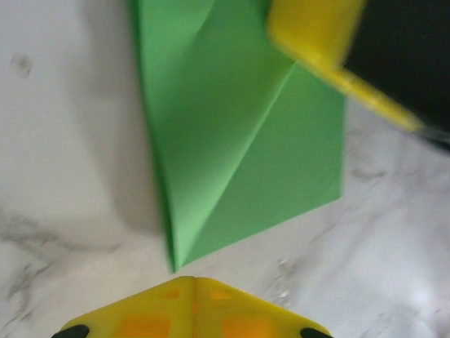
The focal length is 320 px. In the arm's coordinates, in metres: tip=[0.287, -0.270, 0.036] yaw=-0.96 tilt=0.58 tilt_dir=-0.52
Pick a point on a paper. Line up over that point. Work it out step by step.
Paper: pixel (245, 126)
Where the gripper would land: (157, 257)
Error right in the picture ~ 0.036 m
Error up in the picture ~ 0.047 m
Picture right, in the arm's axes = (cos(yaw), sin(yaw)) = (cos(-0.96), sin(-0.96)) = (0.574, -0.819)
Picture up, in the arm's axes = (-sin(yaw), cos(yaw)) = (0.819, 0.574)
Move = error right * picture right + error up * picture up = 0.036 * (0.574, -0.819) + 0.047 * (0.819, 0.574) = (0.059, -0.003) m
Goal = tip + move = (0.287, -0.270) + (0.059, -0.003) = (0.346, -0.273) m
Length of the move = sqrt(0.059**2 + (-0.003)**2) = 0.059 m
Lined up already (within 0.02 m)? 0.059 >= 0.02, so no
